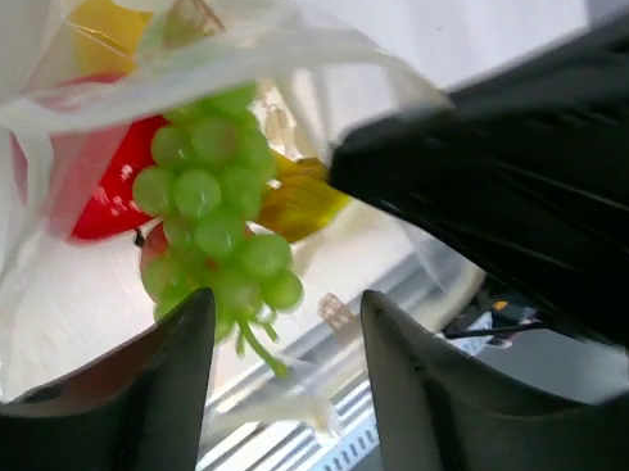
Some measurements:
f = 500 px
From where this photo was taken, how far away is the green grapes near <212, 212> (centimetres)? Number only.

17

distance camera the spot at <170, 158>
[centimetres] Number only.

17

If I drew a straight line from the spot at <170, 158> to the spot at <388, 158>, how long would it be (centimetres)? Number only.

9

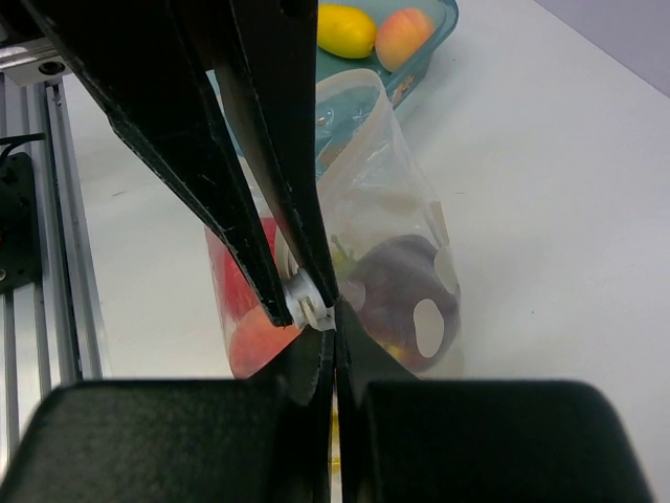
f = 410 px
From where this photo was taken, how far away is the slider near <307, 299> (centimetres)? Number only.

12

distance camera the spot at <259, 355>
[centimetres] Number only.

20

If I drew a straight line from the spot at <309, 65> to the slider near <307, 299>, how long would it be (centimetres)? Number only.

6

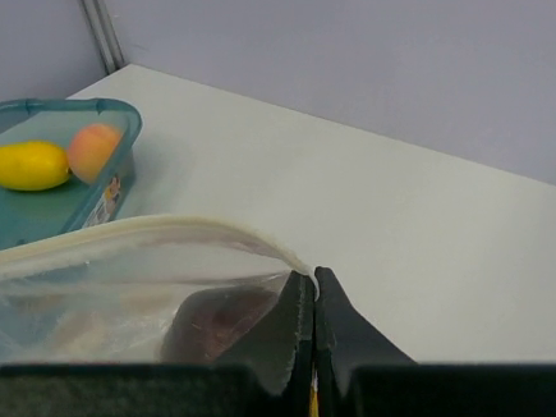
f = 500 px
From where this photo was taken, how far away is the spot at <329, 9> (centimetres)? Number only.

62

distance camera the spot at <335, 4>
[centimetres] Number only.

61

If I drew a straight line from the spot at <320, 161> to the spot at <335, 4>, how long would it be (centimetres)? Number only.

19

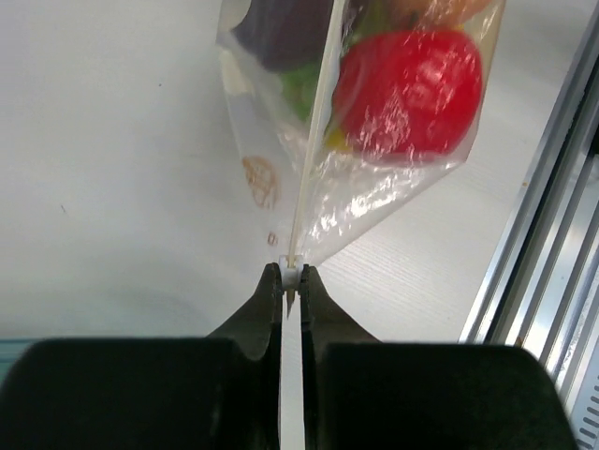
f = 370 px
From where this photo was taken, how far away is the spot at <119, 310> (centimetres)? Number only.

33

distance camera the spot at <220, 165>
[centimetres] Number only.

35

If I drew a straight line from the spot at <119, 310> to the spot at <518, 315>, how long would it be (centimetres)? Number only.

39

